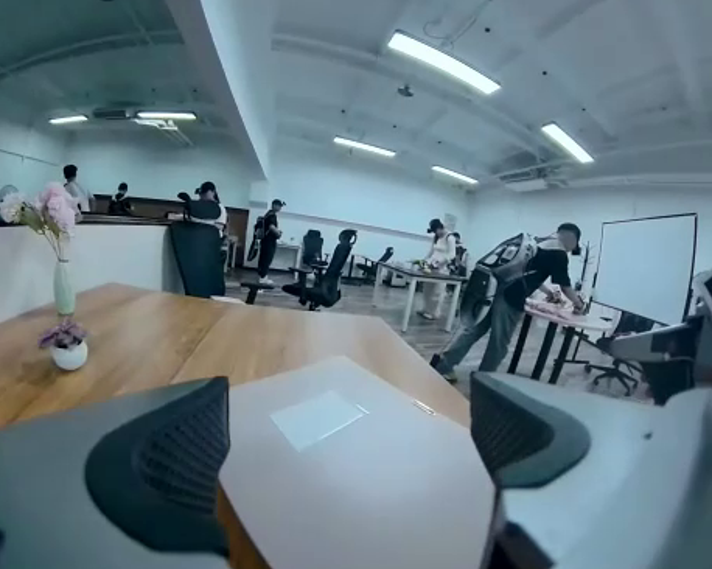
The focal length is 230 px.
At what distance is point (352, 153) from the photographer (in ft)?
15.48

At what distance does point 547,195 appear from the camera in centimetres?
401.6

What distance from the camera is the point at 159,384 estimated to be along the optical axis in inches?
11.37

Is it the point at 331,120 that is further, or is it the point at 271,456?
the point at 331,120

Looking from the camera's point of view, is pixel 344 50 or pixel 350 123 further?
pixel 350 123

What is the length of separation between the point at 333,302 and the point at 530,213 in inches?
195.01

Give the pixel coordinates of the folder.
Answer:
(356, 490)

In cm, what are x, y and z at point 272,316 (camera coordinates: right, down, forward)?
(-25.3, 10.0, 69.2)

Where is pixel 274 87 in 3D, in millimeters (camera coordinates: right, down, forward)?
(-1298, -3105, 2867)

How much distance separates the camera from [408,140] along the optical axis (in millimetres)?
4358

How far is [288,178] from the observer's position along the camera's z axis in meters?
4.58

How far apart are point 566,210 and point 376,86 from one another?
14.163 feet

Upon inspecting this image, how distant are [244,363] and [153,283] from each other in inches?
35.54

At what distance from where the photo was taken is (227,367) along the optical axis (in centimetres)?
39.3

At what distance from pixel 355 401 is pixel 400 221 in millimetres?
5439

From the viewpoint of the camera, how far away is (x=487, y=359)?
5.431 ft

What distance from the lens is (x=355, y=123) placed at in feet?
13.01

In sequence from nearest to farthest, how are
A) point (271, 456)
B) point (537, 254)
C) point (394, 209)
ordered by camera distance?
point (271, 456) < point (537, 254) < point (394, 209)
